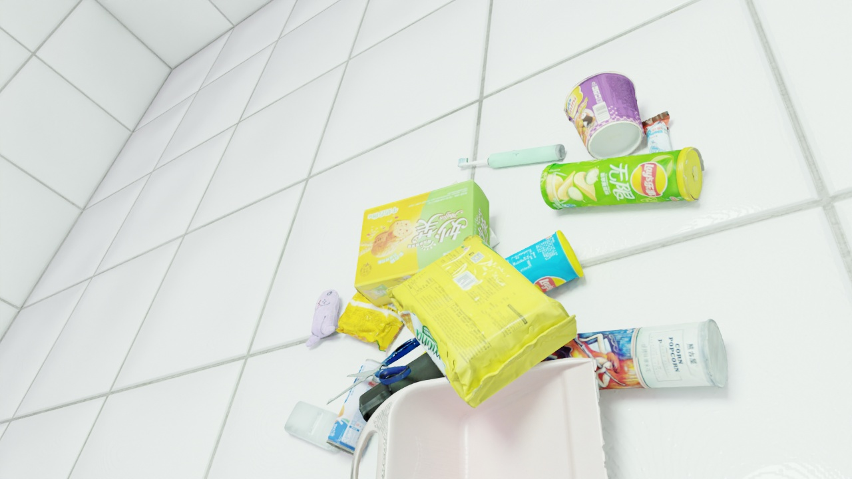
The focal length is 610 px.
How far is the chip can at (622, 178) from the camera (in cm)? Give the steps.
Opposite edges: (540, 183), (702, 173)
Actual size across the view ≈ 23.0 cm
Size in the image = sqrt((702 - 540)^2 + (183 - 173)^2) = 162 px
Distance from the camera = focal length * actual size / size in the image = 610 * 23.0 / 162 = 86.6 cm
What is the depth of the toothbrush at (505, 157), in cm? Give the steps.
Opposite edges: (457, 164), (566, 151)
Actual size across the view ≈ 19.3 cm
Size in the image = sqrt((566 - 457)^2 + (164 - 151)^2) = 110 px
Distance from the camera = focal length * actual size / size in the image = 610 * 19.3 / 110 = 107.0 cm
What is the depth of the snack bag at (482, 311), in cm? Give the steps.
Opposite edges: (445, 254), (527, 371)
Actual size across the view ≈ 17.7 cm
Size in the image = sqrt((527 - 445)^2 + (371 - 254)^2) = 143 px
Distance from the camera = focal length * actual size / size in the image = 610 * 17.7 / 143 = 75.5 cm
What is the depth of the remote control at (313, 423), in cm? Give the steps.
Opposite edges: (284, 427), (337, 450)
Actual size across the view ≈ 9.2 cm
Size in the image = sqrt((337 - 284)^2 + (450 - 427)^2) = 58 px
Distance from the camera = focal length * actual size / size in the image = 610 * 9.2 / 58 = 96.8 cm
